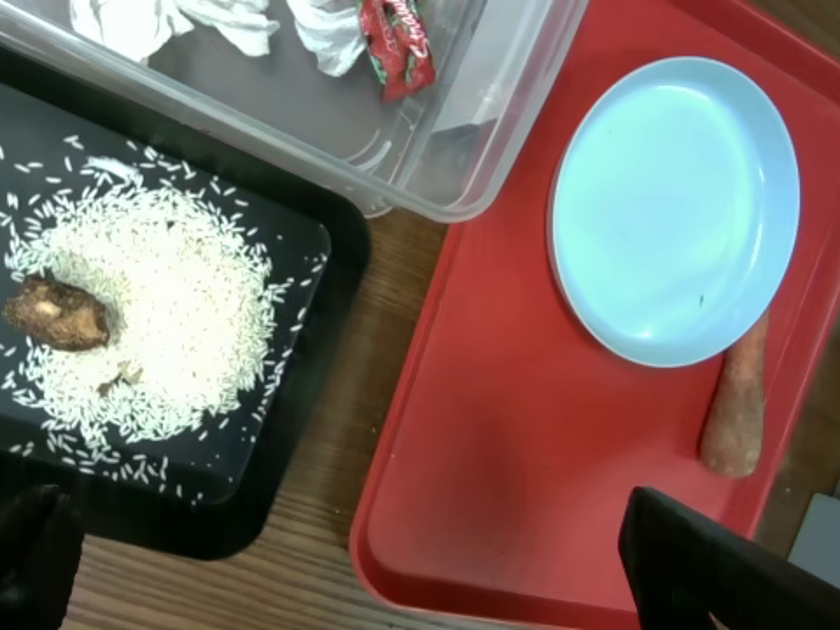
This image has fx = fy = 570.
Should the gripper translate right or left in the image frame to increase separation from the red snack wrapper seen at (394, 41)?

left

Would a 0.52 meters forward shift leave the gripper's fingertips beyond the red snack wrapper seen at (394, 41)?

yep

